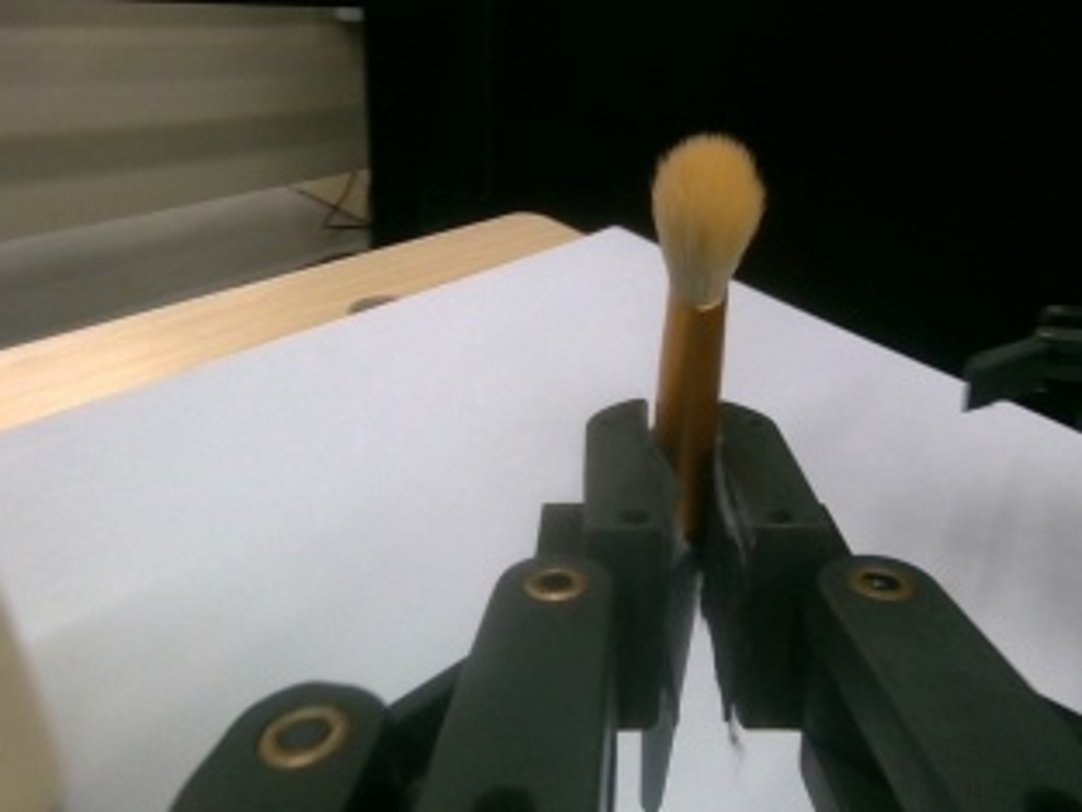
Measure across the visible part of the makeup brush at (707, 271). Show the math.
True size ≈ 3.9 cm
Edges: (707, 137), (707, 470)
Size in pixels = 470 - 137 = 333 px
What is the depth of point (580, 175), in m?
1.41
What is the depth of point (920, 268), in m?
1.09
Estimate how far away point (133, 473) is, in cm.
33.4
